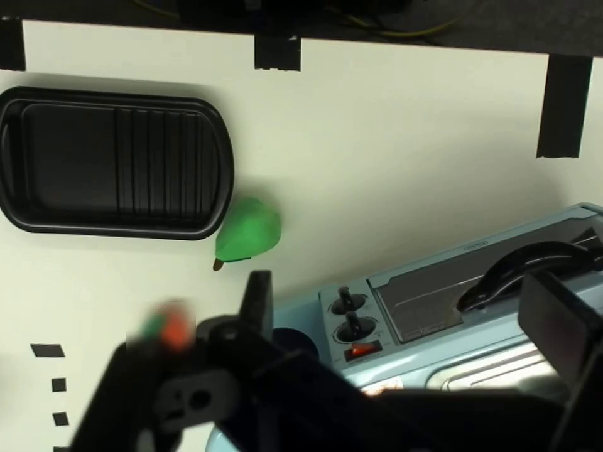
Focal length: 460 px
the green pear how wide
Measure in mm. Format: JSON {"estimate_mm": 61}
Identify the one closer to the camera: the green pear or the black door handle. Format: JSON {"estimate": "black door handle"}
Please identify which of the black pan and the red switch is nearest the camera. Format: JSON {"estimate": "red switch"}
